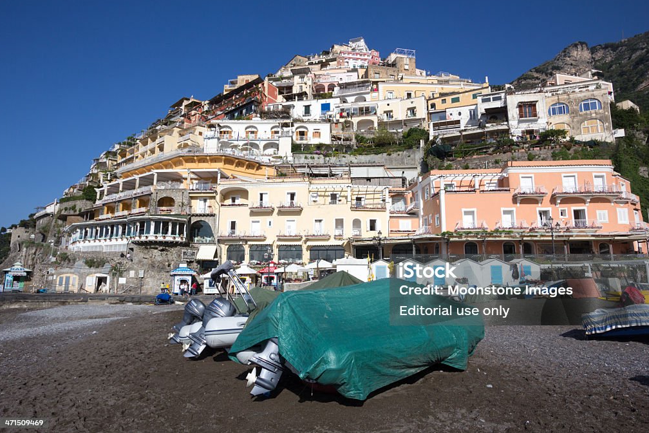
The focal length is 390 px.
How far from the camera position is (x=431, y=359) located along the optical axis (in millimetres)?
7944

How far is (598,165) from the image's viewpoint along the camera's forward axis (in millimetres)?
30617

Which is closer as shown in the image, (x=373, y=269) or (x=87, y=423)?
(x=87, y=423)

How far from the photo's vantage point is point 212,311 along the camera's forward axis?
1061cm

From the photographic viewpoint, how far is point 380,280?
30.6ft

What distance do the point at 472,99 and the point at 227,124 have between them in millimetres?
34727

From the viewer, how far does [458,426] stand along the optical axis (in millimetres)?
6011

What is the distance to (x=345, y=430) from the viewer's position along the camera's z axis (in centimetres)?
600

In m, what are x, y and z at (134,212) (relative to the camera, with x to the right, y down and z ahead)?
(-19.15, -0.36, 39.53)

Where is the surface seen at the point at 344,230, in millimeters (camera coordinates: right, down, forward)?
(1719, 1265, 34248)

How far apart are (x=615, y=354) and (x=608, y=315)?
1.79 m

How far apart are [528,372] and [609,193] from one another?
27.2m

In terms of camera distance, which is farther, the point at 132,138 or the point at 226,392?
the point at 132,138

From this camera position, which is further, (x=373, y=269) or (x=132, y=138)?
(x=132, y=138)

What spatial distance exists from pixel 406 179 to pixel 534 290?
97.8 ft

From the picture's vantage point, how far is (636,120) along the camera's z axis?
1749 inches

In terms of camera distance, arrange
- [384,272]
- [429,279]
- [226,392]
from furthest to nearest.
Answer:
1. [384,272]
2. [429,279]
3. [226,392]

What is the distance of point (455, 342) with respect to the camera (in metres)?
8.40

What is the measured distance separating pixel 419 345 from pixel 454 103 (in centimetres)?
5531

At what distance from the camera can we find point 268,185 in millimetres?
36693

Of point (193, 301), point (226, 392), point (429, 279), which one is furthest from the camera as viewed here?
point (429, 279)

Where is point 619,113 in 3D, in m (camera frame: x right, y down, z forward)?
(34.35, -11.98, 45.56)

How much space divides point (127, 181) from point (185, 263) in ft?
54.9
